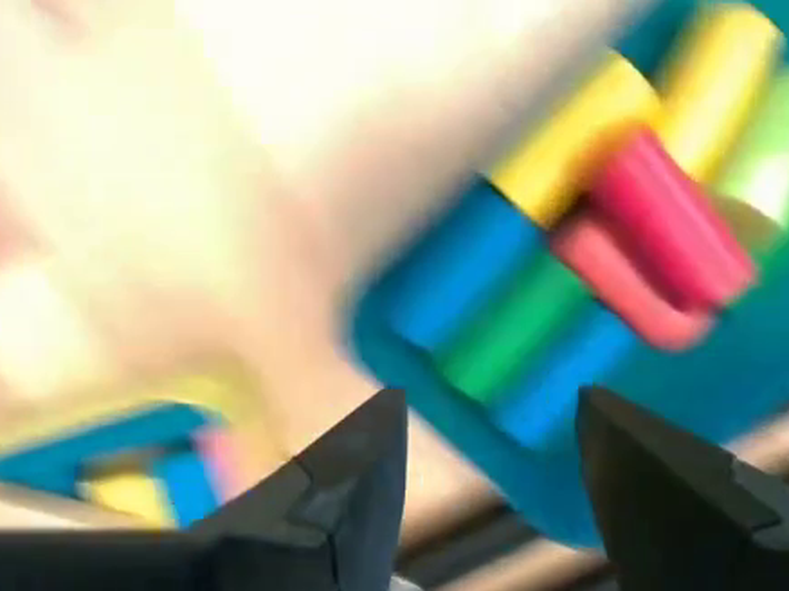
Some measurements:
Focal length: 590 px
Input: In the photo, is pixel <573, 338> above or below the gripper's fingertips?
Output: Pixel <573, 338> appears above the gripper's fingertips in the photo.
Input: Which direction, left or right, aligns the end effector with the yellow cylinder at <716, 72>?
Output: right
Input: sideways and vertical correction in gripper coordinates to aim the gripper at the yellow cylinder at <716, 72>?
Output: The gripper should go 9 cm to the right and 7 cm up.
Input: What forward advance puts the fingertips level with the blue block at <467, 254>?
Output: 11 cm from the fingertips.
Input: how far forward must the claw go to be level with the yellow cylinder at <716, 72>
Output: Looks like 12 cm.
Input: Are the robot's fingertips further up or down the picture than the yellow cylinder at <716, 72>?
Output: The robot's fingertips are further down in the picture.
